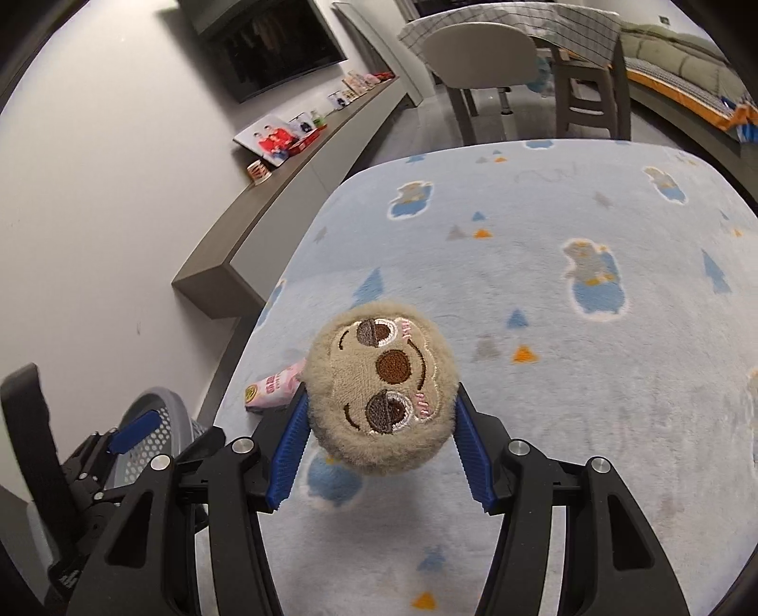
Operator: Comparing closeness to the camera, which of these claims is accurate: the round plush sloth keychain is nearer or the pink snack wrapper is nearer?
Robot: The round plush sloth keychain is nearer
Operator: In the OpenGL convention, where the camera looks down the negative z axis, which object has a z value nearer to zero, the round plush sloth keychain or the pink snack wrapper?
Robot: The round plush sloth keychain
